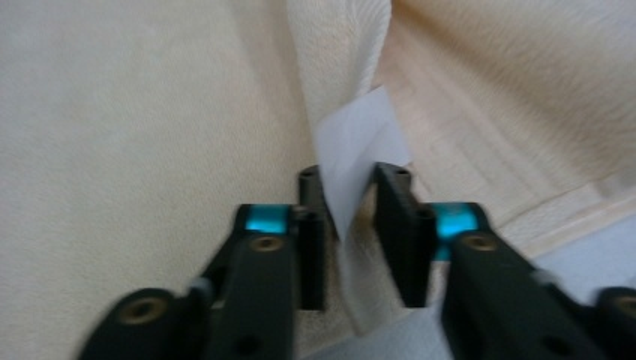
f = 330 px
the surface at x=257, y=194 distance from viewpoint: 129 mm
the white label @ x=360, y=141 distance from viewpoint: 108 mm
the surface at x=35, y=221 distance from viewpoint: 126 mm
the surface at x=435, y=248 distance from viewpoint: 74 mm
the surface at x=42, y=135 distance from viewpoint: 143 mm
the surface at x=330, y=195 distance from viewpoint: 99 mm
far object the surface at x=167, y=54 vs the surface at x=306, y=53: the surface at x=167, y=54
